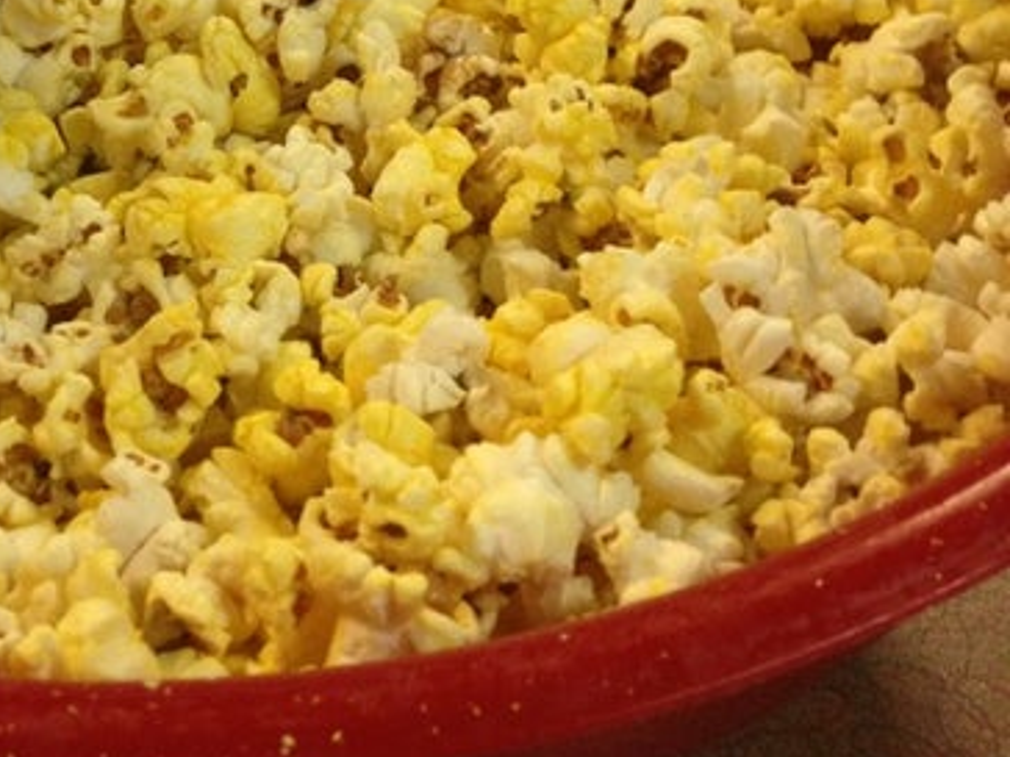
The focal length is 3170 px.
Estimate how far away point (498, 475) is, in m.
0.56
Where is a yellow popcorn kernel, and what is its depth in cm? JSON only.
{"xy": [159, 384], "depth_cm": 60.5}
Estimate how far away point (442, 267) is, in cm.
63.4
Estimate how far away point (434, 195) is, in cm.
63.4
